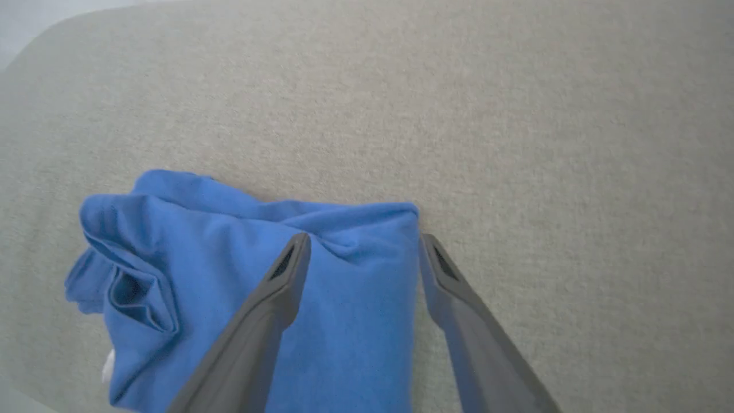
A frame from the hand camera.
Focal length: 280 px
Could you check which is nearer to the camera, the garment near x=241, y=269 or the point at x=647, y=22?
The garment near x=241, y=269
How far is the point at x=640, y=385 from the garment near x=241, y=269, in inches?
About 8.9 in
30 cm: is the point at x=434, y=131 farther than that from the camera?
No
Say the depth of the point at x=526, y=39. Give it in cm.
About 24.8 cm
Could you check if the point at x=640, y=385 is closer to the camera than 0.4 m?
Yes
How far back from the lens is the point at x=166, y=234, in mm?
About 164 mm
